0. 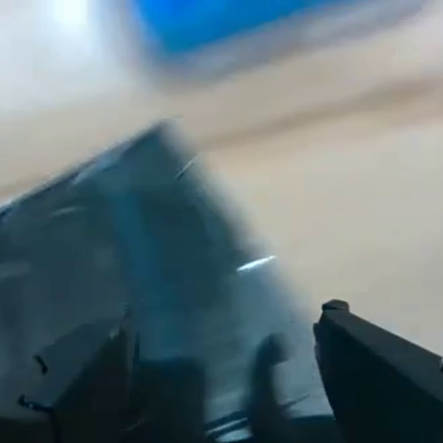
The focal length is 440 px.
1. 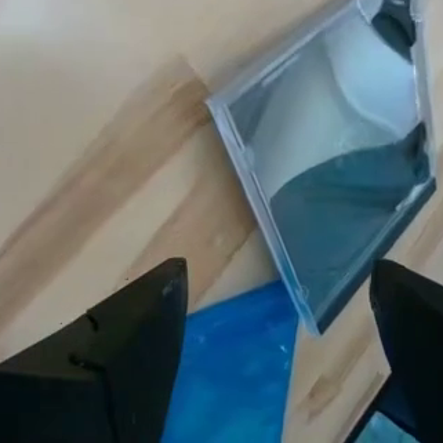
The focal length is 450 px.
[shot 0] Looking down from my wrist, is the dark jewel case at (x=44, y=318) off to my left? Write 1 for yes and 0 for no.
1
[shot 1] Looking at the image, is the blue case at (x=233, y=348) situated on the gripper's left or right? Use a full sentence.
The blue case at (x=233, y=348) lies to the gripper's left.
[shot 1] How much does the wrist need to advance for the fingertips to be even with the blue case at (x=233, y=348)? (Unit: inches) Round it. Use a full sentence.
The blue case at (x=233, y=348) lies ahead of the gripper tips, along the gripper axis, by 4 inches.
